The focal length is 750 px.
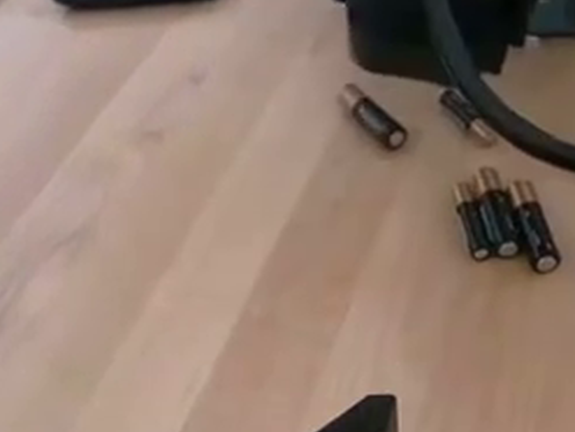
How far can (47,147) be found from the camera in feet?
1.52

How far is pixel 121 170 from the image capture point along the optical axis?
17.13 inches

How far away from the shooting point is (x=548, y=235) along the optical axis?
0.33 m

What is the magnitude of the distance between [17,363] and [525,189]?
0.24 meters

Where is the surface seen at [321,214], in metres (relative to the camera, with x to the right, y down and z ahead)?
(0.018, 0.000, 0.380)

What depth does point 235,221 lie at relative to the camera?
1.278 feet

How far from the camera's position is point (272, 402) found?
312 millimetres

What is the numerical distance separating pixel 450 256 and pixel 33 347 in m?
0.19

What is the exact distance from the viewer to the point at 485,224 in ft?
1.11

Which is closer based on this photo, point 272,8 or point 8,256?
point 8,256

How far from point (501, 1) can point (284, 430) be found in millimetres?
181

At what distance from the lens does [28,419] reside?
13.24 inches

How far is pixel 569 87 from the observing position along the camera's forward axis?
0.41 metres

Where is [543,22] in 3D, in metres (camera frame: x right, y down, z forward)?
(0.147, -0.112, 0.425)

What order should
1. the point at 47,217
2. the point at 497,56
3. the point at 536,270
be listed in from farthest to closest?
1. the point at 47,217
2. the point at 536,270
3. the point at 497,56

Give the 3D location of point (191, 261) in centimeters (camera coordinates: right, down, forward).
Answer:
(-4.4, 2.3, 37.8)

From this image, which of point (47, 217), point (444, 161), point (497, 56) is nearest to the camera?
point (497, 56)

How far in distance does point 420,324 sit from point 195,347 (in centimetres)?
10.0

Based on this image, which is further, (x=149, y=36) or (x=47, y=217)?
(x=149, y=36)

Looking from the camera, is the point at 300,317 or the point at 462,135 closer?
the point at 300,317

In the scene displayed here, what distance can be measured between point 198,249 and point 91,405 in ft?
0.29

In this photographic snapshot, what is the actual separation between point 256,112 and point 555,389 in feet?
0.78

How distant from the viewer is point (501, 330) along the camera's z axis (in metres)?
0.31
